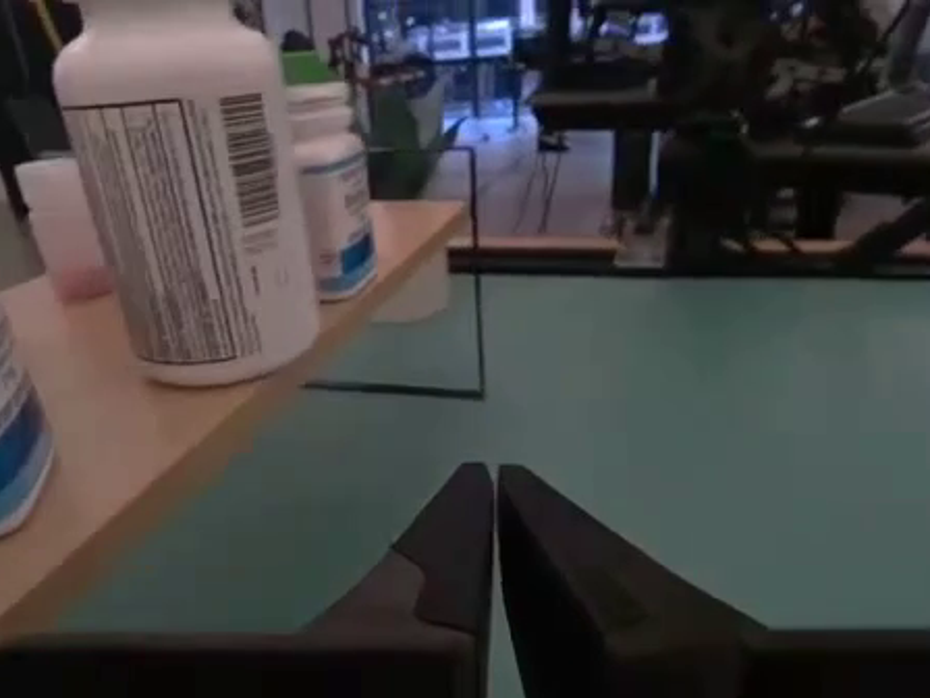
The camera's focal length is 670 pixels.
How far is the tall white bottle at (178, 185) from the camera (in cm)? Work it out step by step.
Actual size: about 6.0 cm
Endpoints: (89, 208), (292, 157)
Apparent size = sqrt((292 - 89)^2 + (208 - 157)^2) = 209 px
Depth = focal length * actual size / apparent size = 670 * 6.0 / 209 = 19.2 cm
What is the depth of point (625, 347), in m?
0.56
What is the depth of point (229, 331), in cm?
20.7
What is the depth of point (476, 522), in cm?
8.3
